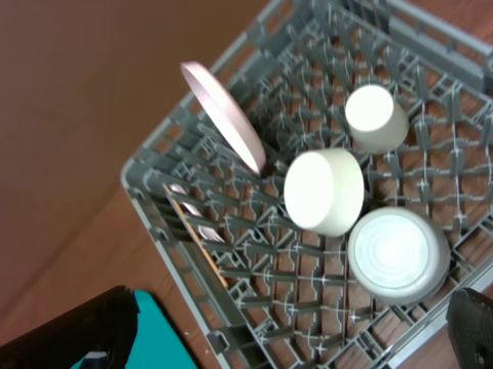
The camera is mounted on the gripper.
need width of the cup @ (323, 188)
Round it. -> 0.11 m
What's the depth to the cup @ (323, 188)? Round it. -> 0.40 m
